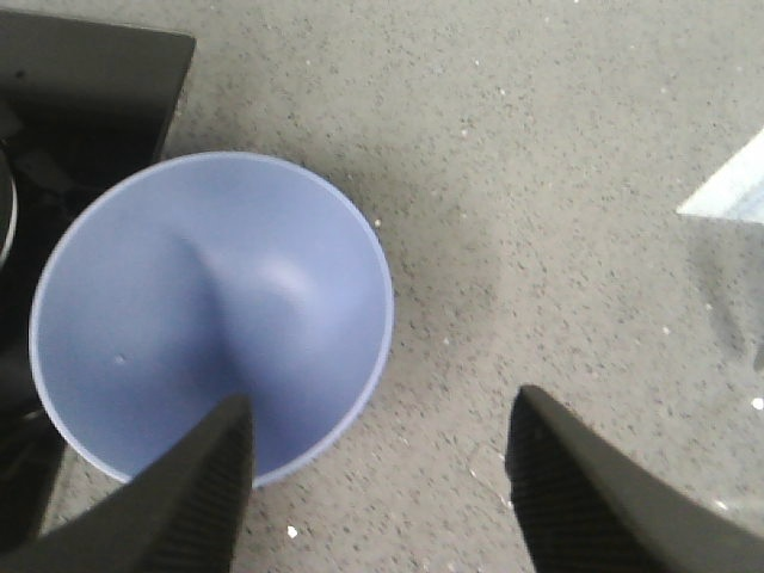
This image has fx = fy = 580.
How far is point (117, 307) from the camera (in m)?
0.283
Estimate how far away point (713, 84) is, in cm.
39.0
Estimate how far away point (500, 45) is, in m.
0.396
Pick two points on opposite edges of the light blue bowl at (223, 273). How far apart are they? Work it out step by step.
True size ≈ 14.8 cm
Opposite edges: (33, 311), (392, 324)
Size in the image = sqrt((392 - 33)^2 + (324 - 311)^2) = 359 px
